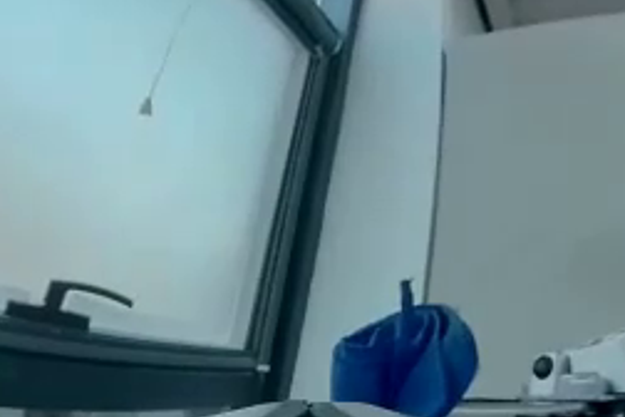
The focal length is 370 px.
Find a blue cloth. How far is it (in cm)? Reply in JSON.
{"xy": [407, 363], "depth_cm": 18.2}
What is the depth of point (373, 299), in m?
0.699
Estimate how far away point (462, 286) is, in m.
0.630
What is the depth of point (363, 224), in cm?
76.6
